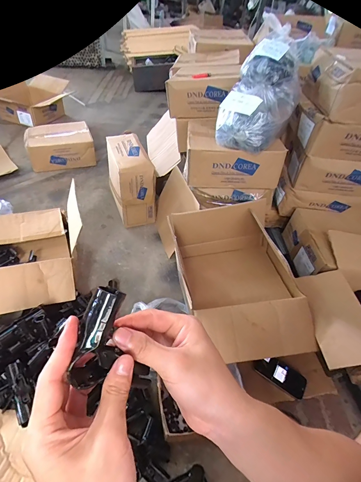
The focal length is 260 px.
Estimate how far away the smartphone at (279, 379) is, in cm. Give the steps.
Opposite edges: (253, 361), (303, 394)
True size parallel to the image plane: about 17.5 cm
Apparent size = sqrt((303 - 253)^2 + (394 - 361)^2) = 60 px
Distance = focal length * true size / apparent size = 260 * 17.5 / 60 = 75.8 cm
